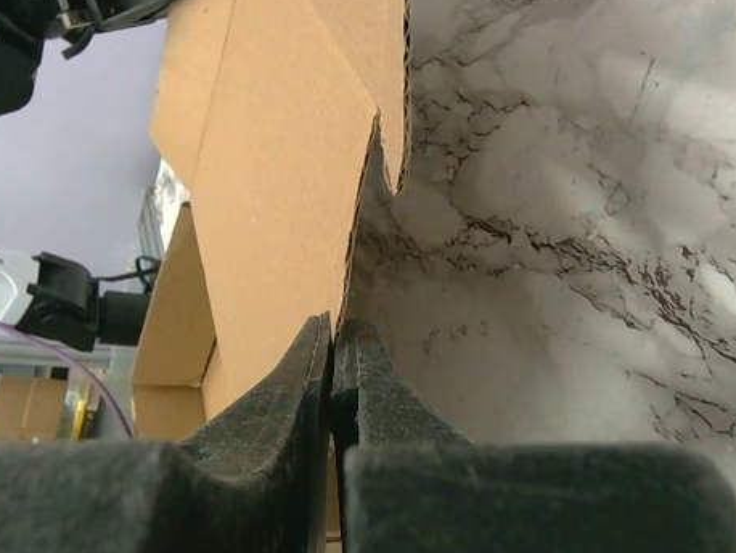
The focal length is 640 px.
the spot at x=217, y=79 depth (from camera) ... 13.9 inches.
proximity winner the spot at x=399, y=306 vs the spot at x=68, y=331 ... The spot at x=399, y=306.
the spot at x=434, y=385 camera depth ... 10.4 inches.
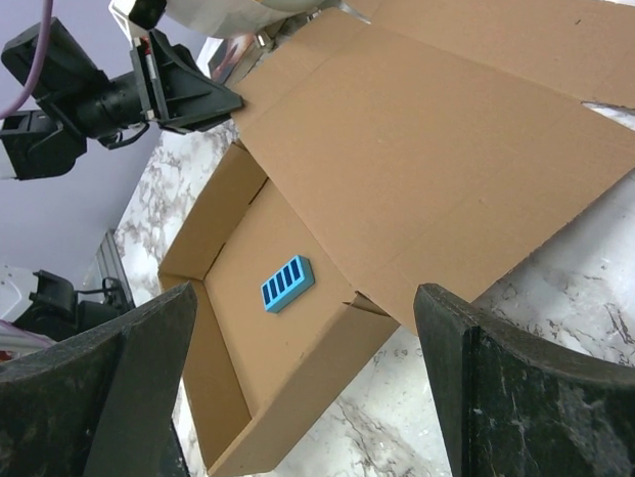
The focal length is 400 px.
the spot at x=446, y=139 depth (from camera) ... 11.0 inches.
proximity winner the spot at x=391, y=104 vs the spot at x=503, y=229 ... The spot at x=503, y=229.
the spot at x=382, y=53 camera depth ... 15.0 inches.
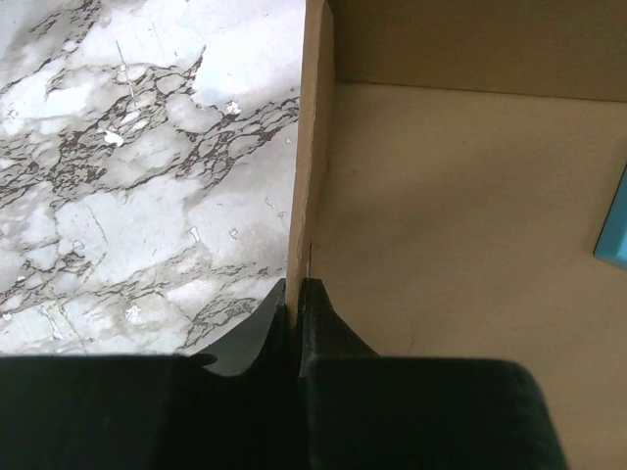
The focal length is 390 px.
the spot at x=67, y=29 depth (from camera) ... 6.8 inches.
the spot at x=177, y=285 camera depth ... 6.7 inches.
